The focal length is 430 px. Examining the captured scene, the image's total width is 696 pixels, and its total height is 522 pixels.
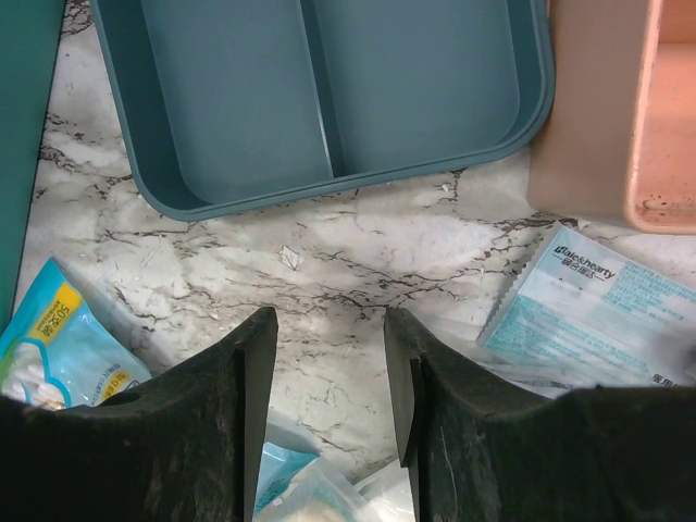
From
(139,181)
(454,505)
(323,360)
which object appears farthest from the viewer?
(323,360)

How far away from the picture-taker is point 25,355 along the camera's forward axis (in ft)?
0.679

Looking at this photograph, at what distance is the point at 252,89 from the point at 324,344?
0.375ft

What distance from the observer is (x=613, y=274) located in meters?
0.151

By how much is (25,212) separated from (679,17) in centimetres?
27.8

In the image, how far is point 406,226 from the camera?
0.586ft

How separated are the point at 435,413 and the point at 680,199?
0.480ft

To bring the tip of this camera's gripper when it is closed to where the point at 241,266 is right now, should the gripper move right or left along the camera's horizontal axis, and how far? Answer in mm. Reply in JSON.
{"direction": "left", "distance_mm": 42}

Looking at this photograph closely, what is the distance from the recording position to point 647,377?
0.157 metres

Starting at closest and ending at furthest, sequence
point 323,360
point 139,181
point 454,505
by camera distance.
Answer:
1. point 454,505
2. point 139,181
3. point 323,360

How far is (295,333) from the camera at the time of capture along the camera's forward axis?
0.641 ft

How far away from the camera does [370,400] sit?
0.194 m

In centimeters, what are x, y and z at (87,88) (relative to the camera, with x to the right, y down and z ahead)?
(-12.1, -8.0, 19.4)

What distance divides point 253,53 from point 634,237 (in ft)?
0.555

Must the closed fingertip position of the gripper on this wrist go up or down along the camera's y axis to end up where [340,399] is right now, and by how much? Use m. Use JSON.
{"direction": "down", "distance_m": 0.045}

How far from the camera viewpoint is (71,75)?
194mm

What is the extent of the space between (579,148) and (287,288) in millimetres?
127

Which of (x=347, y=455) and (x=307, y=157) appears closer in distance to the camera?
(x=307, y=157)

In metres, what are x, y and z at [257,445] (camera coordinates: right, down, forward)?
(-0.025, 0.048, 0.113)

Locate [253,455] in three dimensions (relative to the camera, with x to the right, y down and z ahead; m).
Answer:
(-0.024, 0.049, 0.108)

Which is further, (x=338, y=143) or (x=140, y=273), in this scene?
(x=140, y=273)

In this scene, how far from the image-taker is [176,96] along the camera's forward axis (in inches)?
7.30

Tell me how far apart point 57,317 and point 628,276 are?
0.809 feet

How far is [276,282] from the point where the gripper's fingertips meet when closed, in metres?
0.052

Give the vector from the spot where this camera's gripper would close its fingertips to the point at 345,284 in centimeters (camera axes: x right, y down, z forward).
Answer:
(0.5, -0.9, 3.8)

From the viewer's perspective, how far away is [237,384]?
92mm
